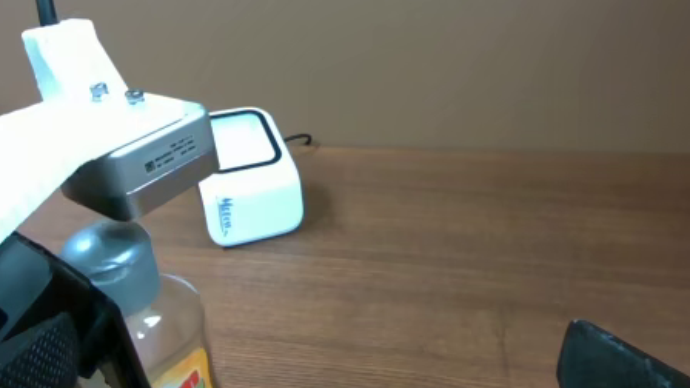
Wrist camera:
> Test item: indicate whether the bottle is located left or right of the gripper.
left
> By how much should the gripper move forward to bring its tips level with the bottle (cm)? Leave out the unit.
6.8
